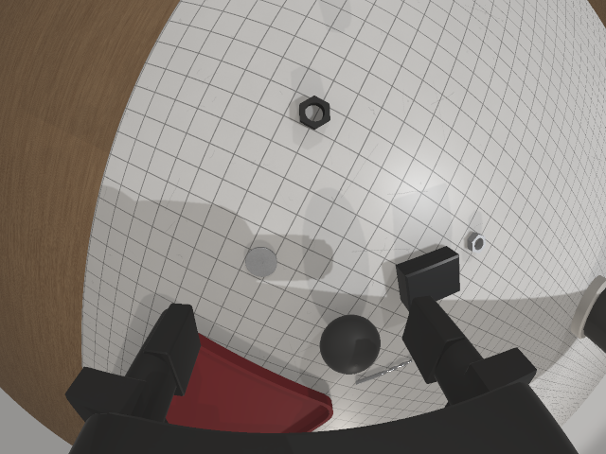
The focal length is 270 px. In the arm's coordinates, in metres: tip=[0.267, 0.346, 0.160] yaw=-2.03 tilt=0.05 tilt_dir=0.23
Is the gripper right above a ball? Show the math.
Ball: at (349, 344)
Spot straight below the gripper: (299, 265)
Error right in the image ≈ 0.029 m
Error up in the image ≈ -0.036 m
Image right, in the arm's axes = (cos(yaw), sin(yaw)) = (cos(-2.03), sin(-2.03)) = (-0.443, -0.896)
Image up, in the arm's axes = (-sin(yaw), cos(yaw)) = (0.896, -0.443)
Move = error right · image right + error up · image up = 0.029 · (-0.443, -0.896) + (-0.036) · (0.896, -0.443) = (-0.045, -0.010) m
Target = tip + move = (0.267, 0.346) + (-0.045, -0.010) = (0.222, 0.336) m
Distance to move = √((-0.045)² + (-0.010)²) = 0.046 m
Lined up (within 0.02 m)? 0.046 ≥ 0.02, so no
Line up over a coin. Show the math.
Coin: at (261, 261)
Spot straight below the gripper: (299, 265)
Error right in the image ≈ -0.023 m
Error up in the image ≈ 0.003 m
Image right, in the arm's axes = (cos(yaw), sin(yaw)) = (cos(-2.03), sin(-2.03)) = (-0.443, -0.896)
Image up, in the arm's axes = (-sin(yaw), cos(yaw)) = (0.896, -0.443)
Move = error right · image right + error up · image up = -0.023 · (-0.443, -0.896) + 0.003 · (0.896, -0.443) = (0.013, 0.019) m
Target = tip + move = (0.267, 0.346) + (0.013, 0.019) = (0.280, 0.365) m
Distance to move = √(0.013² + 0.019²) = 0.023 m
Lined up before the move (within 0.02 m)? 0.023 ≥ 0.02, so no
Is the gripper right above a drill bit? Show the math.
Drill bit: at (382, 373)
Spot straight below the gripper: (299, 265)
Error right in the image ≈ 0.072 m
Error up in the image ≈ -0.100 m
Image right, in the arm's axes = (cos(yaw), sin(yaw)) = (cos(-2.03), sin(-2.03)) = (-0.443, -0.896)
Image up, in the arm's axes = (-sin(yaw), cos(yaw)) = (0.896, -0.443)
Move = error right · image right + error up · image up = 0.072 · (-0.443, -0.896) + (-0.100) · (0.896, -0.443) = (-0.121, -0.020) m
Target = tip + move = (0.267, 0.346) + (-0.121, -0.020) = (0.146, 0.326) m
Distance to move = √((-0.121)² + (-0.020)²) = 0.123 m
Lined up (within 0.02 m)? 0.123 ≥ 0.02, so no
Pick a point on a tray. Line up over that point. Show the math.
Tray: at (245, 397)
Spot straight below the gripper: (299, 265)
Error right in the image ≈ -0.043 m
Error up in the image ≈ -0.128 m
Image right, in the arm's axes = (cos(yaw), sin(yaw)) = (cos(-2.03), sin(-2.03)) = (-0.443, -0.896)
Image up, in the arm's axes = (-sin(yaw), cos(yaw)) = (0.896, -0.443)
Move = error right · image right + error up · image up = -0.043 · (-0.443, -0.896) + (-0.128) · (0.896, -0.443) = (-0.096, 0.095) m
Target = tip + move = (0.267, 0.346) + (-0.096, 0.095) = (0.171, 0.441) m
Distance to move = √((-0.096)² + 0.095²) = 0.135 m
Lined up before the move (within 0.02 m)? 0.135 ≥ 0.02, so no
